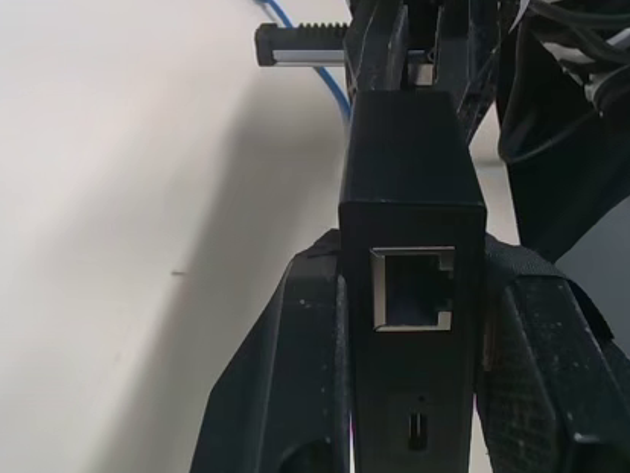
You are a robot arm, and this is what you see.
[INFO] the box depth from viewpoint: 8 cm
